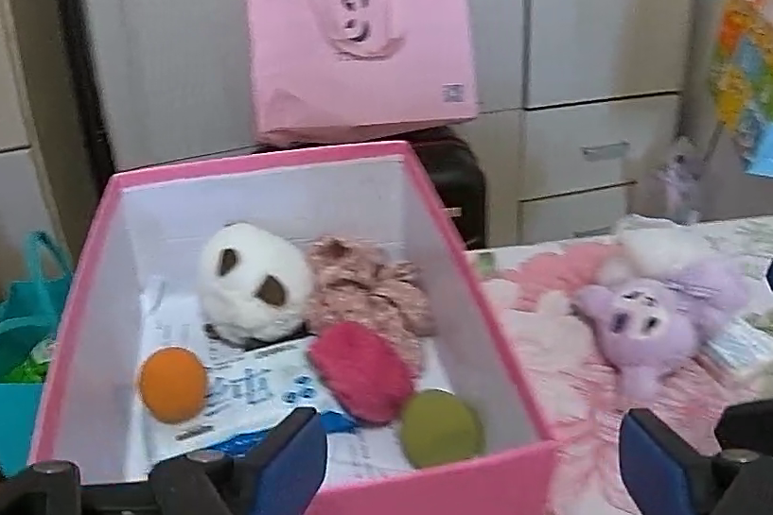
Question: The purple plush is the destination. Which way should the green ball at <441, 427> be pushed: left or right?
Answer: Right

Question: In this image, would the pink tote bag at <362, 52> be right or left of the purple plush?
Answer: Left

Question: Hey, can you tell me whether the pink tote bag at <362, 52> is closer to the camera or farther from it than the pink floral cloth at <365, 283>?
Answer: Farther

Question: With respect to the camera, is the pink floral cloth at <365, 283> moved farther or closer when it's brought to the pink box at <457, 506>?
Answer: Closer

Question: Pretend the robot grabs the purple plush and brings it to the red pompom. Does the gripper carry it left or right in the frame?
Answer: Left

